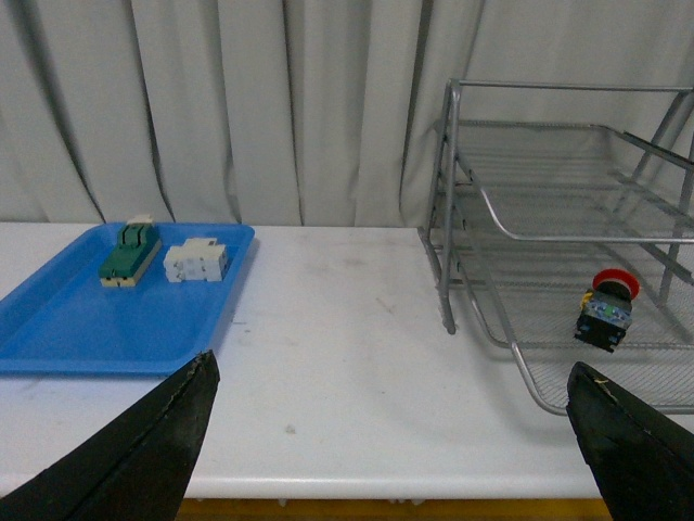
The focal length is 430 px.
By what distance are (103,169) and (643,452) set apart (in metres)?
0.788

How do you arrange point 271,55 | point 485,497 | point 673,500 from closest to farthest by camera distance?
point 673,500
point 485,497
point 271,55

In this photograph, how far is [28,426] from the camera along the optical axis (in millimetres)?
398

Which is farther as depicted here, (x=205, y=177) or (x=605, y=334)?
(x=205, y=177)

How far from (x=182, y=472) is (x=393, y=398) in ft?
1.215

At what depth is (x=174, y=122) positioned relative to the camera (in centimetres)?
65.5

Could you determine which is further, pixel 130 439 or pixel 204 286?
pixel 204 286

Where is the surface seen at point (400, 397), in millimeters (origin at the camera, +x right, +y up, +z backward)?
(54, -132, -436)

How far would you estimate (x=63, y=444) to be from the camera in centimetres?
38.1

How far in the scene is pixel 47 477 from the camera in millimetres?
63

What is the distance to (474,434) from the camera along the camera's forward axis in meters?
0.398

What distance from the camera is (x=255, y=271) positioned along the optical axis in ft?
2.112

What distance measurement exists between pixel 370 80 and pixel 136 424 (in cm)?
62.2

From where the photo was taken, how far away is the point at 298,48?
610mm

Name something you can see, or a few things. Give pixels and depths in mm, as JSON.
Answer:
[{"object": "flat blue tray", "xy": [65, 327], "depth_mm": 525}, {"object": "rack", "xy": [449, 218], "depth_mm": 538}, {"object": "button", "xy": [608, 308], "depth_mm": 363}, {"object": "white terminal block", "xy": [195, 261], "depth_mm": 600}]

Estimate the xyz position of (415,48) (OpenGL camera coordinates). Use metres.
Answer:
(0.096, 0.304, -0.600)

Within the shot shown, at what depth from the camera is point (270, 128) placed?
2.165ft

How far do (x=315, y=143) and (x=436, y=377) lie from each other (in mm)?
406
